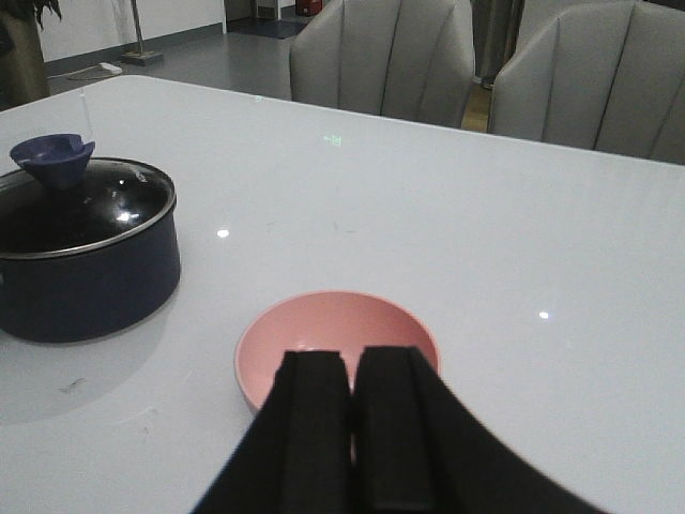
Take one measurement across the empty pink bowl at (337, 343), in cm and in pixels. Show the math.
Actual size ≈ 13.4 cm
Edges: (235, 363), (419, 321)
Size in the image = √((419 − 235)² + (363 − 321)²) = 189 px
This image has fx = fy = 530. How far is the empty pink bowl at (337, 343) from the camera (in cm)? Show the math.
Distance = focal length × actual size ÷ size in the image = 530 × 13.4 ÷ 189 = 37.6 cm
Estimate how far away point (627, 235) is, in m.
0.602
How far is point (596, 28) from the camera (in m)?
1.147
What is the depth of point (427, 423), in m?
0.087
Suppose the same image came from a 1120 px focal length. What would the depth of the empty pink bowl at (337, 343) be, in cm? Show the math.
Distance = focal length × actual size ÷ size in the image = 1120 × 13.4 ÷ 189 = 79.4 cm
